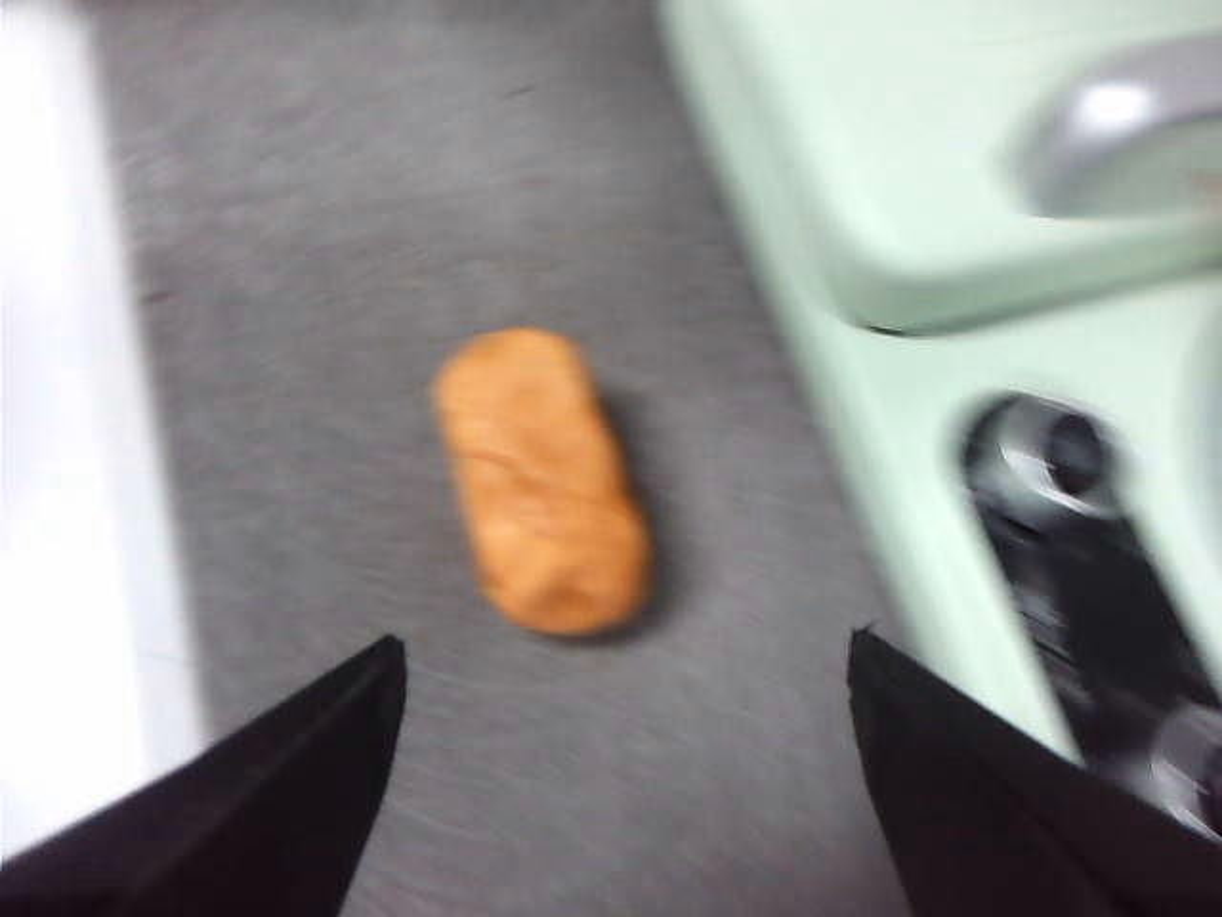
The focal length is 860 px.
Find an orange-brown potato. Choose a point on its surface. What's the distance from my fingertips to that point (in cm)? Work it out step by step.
Where the fingertips would meet: pixel (633, 662), depth ≈ 12.3 cm
Orange-brown potato: pixel (558, 533), depth ≈ 24.5 cm
Forward = object depth - fingertip depth = 24.5 - 12.3 = 12.2 cm
Right of the fingertips ≈ -2.0 cm
Down from the fingertips ≈ -0.7 cm
Total distance = √(forward² + right² + down²) = √(12.2² + (-2.0)² + (-0.7)²) = 12.4 cm
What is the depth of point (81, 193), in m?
0.306
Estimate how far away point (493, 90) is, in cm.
34.3
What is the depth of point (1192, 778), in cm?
20.5
